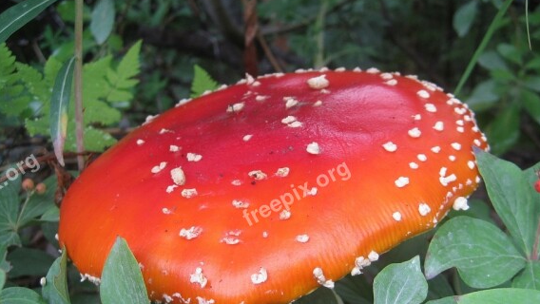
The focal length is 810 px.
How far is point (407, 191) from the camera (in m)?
0.318
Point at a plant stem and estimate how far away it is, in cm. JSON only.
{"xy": [539, 230], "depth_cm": 31.9}
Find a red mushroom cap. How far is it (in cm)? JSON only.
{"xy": [276, 187], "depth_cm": 31.5}
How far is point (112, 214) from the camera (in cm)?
32.6
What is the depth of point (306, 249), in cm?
29.9
